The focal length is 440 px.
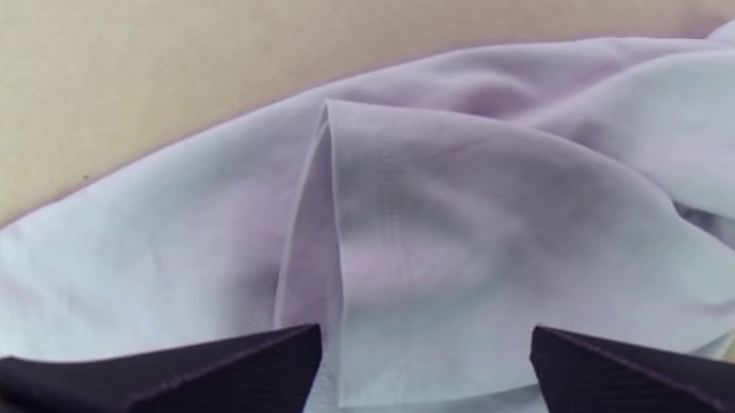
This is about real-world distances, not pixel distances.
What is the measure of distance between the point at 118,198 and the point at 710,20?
400mm

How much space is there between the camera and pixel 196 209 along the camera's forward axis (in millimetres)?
135

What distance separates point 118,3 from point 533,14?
0.652 feet

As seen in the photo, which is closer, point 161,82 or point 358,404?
point 358,404

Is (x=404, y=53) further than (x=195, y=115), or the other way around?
(x=404, y=53)

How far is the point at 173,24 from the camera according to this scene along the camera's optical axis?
15.7 centimetres

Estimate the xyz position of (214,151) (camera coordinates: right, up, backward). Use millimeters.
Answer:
(-51, 18, -138)

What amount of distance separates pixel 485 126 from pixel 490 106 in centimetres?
2.4

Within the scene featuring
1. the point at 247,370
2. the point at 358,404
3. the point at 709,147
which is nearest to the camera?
the point at 247,370

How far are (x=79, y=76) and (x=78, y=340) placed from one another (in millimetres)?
102

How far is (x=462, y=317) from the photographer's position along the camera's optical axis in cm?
12.7

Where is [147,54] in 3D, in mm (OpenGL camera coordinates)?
(-90, 61, -152)

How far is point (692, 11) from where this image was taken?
0.239 metres

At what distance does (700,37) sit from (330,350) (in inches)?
12.57

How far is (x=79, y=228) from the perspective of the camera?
126 millimetres

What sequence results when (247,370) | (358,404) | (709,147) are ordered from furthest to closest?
(709,147), (358,404), (247,370)

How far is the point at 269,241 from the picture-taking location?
136 millimetres

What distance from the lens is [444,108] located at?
0.151m

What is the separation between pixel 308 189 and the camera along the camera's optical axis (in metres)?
0.132

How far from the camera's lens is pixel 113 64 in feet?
0.486

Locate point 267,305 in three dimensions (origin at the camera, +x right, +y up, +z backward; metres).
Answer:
(-0.031, -0.030, -0.130)

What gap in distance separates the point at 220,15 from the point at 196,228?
0.090 m

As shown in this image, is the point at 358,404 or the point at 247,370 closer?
the point at 247,370
